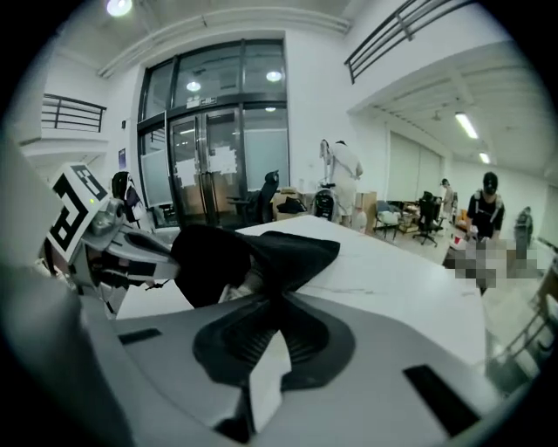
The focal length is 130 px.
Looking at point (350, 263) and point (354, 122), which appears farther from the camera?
point (354, 122)

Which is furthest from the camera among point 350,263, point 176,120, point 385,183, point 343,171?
point 385,183

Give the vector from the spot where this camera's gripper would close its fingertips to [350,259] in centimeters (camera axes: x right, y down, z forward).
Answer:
(18.5, 3.1, 19.7)

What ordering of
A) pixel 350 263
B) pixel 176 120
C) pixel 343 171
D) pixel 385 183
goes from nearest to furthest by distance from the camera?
pixel 350 263 → pixel 343 171 → pixel 176 120 → pixel 385 183

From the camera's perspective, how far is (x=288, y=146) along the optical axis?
2.415 metres

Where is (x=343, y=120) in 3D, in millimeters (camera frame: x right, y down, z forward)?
(1233, -2081, 2024)

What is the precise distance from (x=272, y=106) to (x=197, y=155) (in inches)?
70.94

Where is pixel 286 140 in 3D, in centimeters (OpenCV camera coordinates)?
(12.6, -171.4, 237.9)

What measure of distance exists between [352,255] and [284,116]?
116.74 inches

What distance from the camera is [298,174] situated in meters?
2.358

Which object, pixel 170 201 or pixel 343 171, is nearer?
pixel 343 171

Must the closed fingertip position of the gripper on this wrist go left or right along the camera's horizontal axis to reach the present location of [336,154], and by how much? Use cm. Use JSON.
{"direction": "right", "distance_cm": 69.9}

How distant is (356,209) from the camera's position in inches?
77.16

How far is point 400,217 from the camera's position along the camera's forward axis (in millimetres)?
2584

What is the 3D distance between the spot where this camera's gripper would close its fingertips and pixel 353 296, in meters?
0.183

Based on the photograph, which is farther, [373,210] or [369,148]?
[373,210]

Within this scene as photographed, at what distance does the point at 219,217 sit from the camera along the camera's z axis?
275.5cm

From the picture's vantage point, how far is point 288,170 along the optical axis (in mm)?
2586

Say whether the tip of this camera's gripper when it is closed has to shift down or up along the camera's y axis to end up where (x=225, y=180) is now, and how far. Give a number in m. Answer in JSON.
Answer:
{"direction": "up", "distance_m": 0.992}

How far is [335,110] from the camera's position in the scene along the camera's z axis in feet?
6.400

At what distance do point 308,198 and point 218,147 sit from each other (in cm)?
202.0

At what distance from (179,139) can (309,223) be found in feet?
10.520

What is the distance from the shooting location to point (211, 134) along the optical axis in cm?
213.6

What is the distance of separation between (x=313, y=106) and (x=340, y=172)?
5.382 ft

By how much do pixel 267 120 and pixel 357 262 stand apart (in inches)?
115.72

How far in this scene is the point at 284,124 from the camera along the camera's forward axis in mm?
2262

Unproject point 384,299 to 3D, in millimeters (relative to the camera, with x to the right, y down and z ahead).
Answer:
(187, 131, 182)
